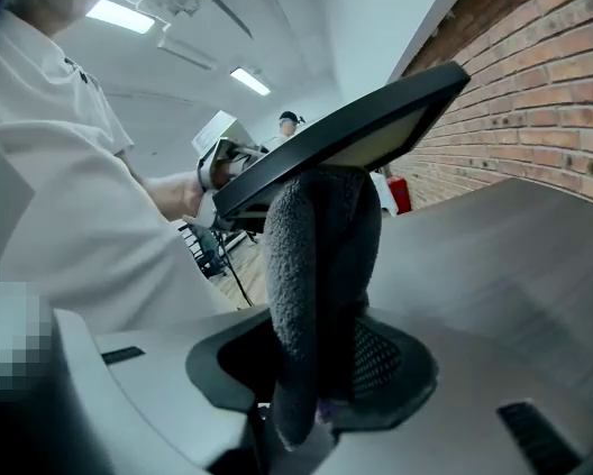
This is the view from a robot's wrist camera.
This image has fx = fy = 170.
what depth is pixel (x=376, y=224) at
8.4 cm
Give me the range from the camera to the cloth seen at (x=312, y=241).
7.4 cm
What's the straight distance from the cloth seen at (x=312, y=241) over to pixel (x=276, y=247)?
1.6 cm
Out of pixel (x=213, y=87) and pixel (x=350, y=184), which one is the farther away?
pixel (x=213, y=87)
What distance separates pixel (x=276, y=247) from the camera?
7.4 cm
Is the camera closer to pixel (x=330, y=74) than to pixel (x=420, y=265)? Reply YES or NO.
NO
